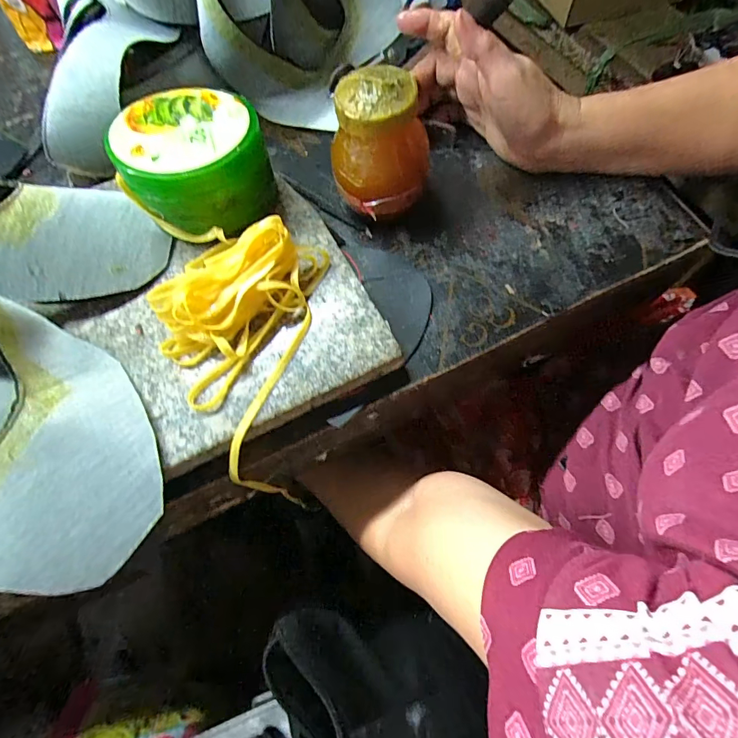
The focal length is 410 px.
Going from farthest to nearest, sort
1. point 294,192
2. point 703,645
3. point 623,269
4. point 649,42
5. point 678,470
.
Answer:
1. point 649,42
2. point 294,192
3. point 623,269
4. point 678,470
5. point 703,645

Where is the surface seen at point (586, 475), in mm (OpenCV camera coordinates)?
(173, 84, 324)

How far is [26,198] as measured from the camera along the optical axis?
28.3 cm

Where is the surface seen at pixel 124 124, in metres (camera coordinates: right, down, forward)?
(-0.169, -0.169, 0.282)

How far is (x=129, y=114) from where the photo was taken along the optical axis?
289mm

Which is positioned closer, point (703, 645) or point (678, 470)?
point (703, 645)

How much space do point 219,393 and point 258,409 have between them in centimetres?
2.9

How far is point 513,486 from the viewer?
374 mm

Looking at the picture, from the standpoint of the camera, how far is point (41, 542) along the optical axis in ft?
0.76

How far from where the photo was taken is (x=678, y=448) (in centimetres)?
20.2

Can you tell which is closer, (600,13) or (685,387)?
(685,387)

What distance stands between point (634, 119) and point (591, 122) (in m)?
0.03

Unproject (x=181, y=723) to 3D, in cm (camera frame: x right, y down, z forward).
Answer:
(-14.9, 28.1, 32.3)

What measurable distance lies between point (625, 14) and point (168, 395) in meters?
1.16

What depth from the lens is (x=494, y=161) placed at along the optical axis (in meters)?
0.35

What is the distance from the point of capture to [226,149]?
0.902 ft

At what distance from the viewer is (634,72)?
79.1cm

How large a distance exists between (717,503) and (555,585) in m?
0.07

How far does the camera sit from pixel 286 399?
0.853ft

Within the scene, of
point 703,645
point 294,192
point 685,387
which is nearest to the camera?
point 703,645

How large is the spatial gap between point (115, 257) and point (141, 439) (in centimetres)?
14.1

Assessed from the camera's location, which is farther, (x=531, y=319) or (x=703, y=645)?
(x=531, y=319)

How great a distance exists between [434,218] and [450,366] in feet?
0.44
